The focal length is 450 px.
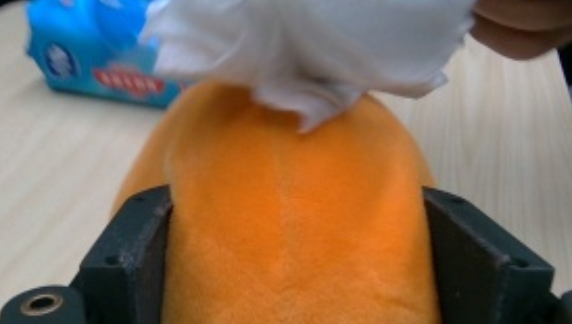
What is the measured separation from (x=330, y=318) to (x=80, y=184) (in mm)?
240

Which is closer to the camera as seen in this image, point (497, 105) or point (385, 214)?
point (385, 214)

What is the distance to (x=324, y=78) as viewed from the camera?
3.64 inches

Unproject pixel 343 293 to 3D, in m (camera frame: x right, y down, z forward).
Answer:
(0.010, 0.023, 0.078)

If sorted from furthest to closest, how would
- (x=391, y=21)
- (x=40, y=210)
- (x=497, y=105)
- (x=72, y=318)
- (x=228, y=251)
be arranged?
(x=497, y=105) > (x=40, y=210) > (x=391, y=21) > (x=228, y=251) > (x=72, y=318)

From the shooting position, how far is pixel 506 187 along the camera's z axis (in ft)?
0.870

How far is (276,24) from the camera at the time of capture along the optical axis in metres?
0.090

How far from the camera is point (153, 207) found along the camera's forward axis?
0.085 m

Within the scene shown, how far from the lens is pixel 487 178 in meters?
0.272

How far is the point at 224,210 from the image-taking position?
0.282ft

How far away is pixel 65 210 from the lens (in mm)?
256

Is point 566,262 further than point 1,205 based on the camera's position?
No

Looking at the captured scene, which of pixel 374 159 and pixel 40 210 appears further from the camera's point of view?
pixel 40 210

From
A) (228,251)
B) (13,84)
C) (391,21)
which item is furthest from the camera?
(13,84)

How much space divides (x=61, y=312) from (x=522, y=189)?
26.1 cm

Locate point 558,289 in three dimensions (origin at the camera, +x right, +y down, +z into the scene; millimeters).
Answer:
(123, 58, 210)

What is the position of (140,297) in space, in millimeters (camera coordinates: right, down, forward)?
(-24, 22, 71)

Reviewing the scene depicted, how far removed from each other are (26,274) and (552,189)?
0.288 m

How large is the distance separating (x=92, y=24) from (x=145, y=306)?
0.976 ft

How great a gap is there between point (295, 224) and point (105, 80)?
0.960 feet

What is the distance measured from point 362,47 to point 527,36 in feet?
0.362

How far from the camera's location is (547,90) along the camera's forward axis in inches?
13.69

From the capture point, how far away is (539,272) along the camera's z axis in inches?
2.87
